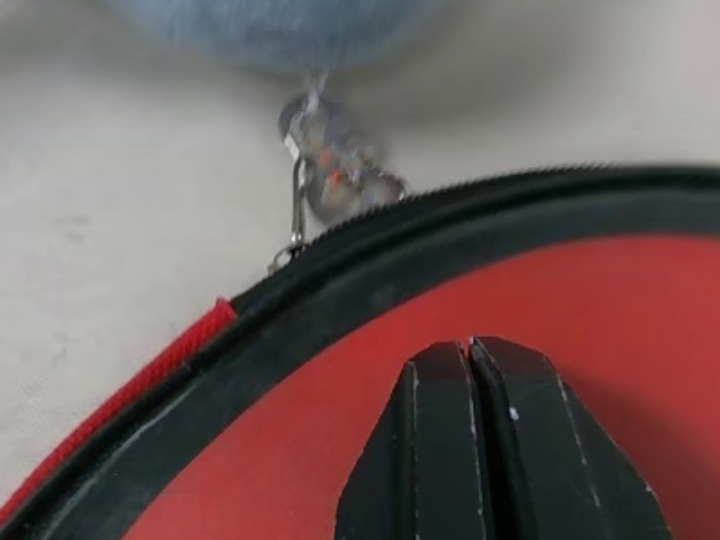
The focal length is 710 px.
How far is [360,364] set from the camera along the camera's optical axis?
4.19 inches

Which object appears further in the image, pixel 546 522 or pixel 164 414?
pixel 164 414

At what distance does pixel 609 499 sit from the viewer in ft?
0.210

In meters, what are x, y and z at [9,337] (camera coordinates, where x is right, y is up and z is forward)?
(-0.072, -0.014, 0.147)

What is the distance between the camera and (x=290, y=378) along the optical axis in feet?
0.344

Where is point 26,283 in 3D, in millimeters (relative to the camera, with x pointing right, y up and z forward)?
(-72, -3, 154)

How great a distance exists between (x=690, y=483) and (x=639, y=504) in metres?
0.036

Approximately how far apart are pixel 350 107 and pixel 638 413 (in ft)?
0.326

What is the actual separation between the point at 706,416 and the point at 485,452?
0.044m

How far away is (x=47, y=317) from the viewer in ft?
0.488

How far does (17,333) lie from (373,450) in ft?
0.333

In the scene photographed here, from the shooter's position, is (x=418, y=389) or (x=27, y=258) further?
(x=27, y=258)

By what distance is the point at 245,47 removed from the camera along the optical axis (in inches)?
5.22

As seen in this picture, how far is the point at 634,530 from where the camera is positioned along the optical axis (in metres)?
0.061

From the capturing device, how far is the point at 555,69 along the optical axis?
166 mm

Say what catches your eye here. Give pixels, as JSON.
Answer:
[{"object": "small chain", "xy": [321, 175]}]

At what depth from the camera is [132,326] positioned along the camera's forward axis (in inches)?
5.67

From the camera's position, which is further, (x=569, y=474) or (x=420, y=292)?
(x=420, y=292)
